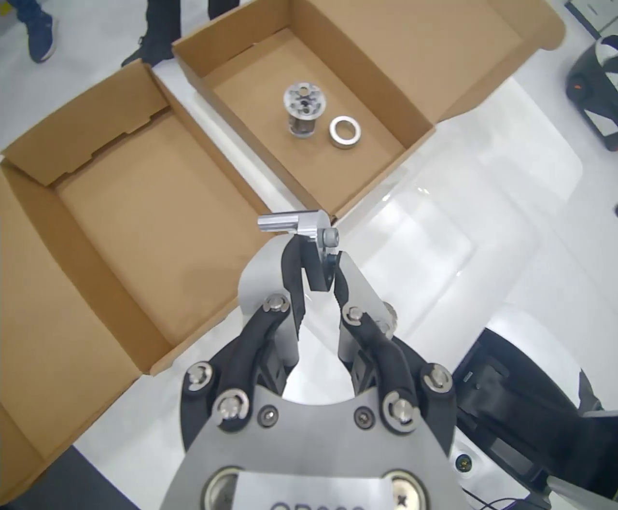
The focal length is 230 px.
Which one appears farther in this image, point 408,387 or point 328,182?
point 328,182

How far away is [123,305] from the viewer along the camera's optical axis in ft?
0.870

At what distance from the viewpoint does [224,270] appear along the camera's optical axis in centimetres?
32.8

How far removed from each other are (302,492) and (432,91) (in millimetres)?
446

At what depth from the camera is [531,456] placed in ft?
1.501

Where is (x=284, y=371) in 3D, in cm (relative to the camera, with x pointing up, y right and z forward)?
(-5.0, -0.8, 9.9)

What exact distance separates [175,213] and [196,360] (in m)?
0.207

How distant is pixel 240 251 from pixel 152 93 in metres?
0.256

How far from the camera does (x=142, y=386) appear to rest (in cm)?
29.3

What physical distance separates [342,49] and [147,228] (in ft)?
1.318

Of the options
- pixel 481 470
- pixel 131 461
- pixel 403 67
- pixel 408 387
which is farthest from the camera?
pixel 481 470

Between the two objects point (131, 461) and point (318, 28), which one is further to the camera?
point (318, 28)

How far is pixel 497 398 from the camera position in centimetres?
57.6

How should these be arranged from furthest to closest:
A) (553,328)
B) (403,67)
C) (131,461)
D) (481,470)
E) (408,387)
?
(481,470), (553,328), (403,67), (131,461), (408,387)

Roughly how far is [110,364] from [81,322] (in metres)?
0.057

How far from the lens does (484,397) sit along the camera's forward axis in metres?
0.599

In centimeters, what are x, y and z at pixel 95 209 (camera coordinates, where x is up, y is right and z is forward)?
(6.7, -29.6, 31.6)

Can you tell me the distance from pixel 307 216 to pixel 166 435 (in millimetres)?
356

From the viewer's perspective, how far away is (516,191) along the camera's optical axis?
1.353 ft

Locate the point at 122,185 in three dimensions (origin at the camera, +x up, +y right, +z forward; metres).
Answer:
(0.104, -0.261, 0.324)

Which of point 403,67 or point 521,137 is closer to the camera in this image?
point 403,67

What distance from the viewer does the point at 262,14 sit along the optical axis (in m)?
0.341

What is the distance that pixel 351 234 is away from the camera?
0.360m
